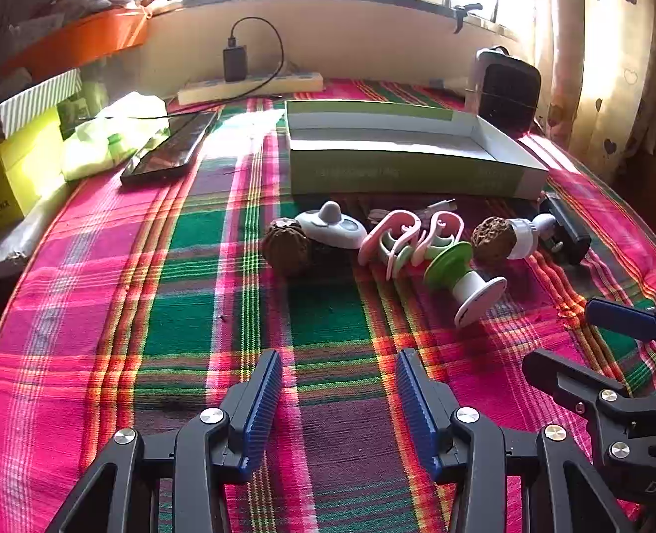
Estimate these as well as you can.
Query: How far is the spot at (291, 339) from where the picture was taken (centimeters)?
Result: Around 13.9 cm.
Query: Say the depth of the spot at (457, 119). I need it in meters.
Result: The spot at (457, 119) sits about 0.329 m away.
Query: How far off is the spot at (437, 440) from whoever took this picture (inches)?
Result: It's roughly 2.6 in from the lens.
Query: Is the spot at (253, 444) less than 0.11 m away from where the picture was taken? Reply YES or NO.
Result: YES
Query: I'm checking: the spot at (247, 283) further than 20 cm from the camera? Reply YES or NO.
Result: NO
